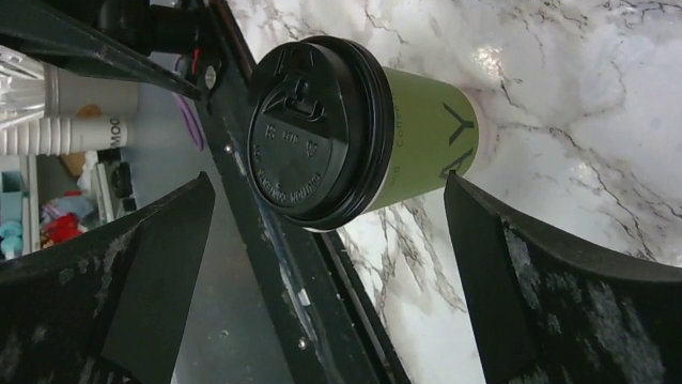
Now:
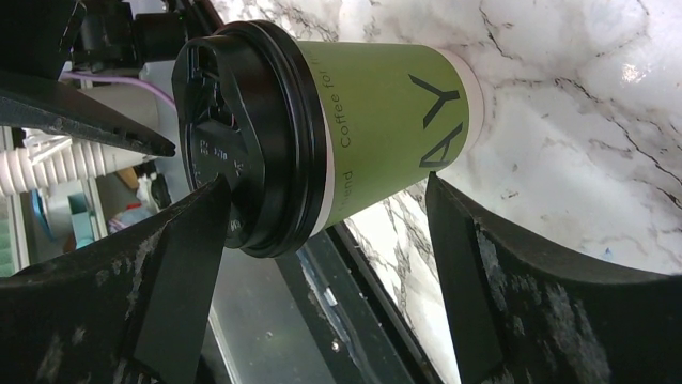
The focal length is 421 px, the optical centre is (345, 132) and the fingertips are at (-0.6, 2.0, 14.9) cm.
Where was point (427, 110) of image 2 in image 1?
[452, 132]
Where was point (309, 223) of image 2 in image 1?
[365, 203]
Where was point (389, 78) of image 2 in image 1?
[429, 102]
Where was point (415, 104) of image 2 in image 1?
[445, 125]
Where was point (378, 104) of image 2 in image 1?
[424, 122]
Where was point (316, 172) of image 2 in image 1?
[382, 161]
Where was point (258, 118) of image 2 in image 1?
[348, 113]
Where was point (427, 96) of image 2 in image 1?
[453, 121]
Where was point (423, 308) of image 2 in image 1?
[401, 309]
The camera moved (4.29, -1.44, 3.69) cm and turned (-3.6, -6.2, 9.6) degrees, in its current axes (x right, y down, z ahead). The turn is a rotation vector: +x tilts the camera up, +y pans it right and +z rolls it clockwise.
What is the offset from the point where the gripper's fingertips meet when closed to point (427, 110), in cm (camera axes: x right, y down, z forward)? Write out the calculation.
Match in image 1: (452, 132)
Lens distortion: small
Without the rotation = (452, 132) rotated by (3.6, 6.2, -9.6) degrees = (498, 83)
Parallax in x = 498 - 427 = 71 px
Pixels from centre = 498 - 345 = 153 px
Depth = (focal length * move right - pixels from centre * move ahead) / parallax = (421 * 4.29 - 153 * 3.69) / 71 = (1806.09 - 564.57) / 71 = 1241.52 / 71 = 17.5 cm
Right of the camera = (x - centre x) * depth / focal length = (427 - 345) * 17.5 / 421 = 3.4 cm
Down from the camera = (y - centre y) * depth / focal length = (110 - 132) * 17.5 / 421 = -0.9 cm
From the fingertips = (right, down, depth) - fingertips = (3.4, -0.9, 17.5) - (-0.6, 2.0, 14.9) = (4.0, -2.9, 2.6) cm
Would closing now pinch that exact spot? no
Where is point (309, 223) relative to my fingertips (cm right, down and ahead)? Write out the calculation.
Match in image 1: (365, 203)
Lens distortion: small
Without the rotation = (365, 203) rotated by (3.6, 6.2, -9.6) degrees = (420, 169)
Parallax in x = 420 - 309 = 111 px
Pixels from centre = 420 - 345 = 75 px
Depth = (focal length * move right - pixels from centre * move ahead) / parallax = (421 * 4.29 - 75 * 3.69) / 111 = (1806.09 - 276.75) / 111 = 1529.34 / 111 = 13.8 cm
Right of the camera = (x - centre x) * depth / focal length = (309 - 345) * 13.8 / 421 = -1.2 cm
Down from the camera = (y - centre y) * depth / focal length = (223 - 132) * 13.8 / 421 = 3.0 cm
From the fingertips = (right, down, depth) - fingertips = (-1.2, 3.0, 13.8) - (-0.6, 2.0, 14.9) = (-0.6, 1.0, -1.1) cm
Would closing now pinch that exact spot? yes
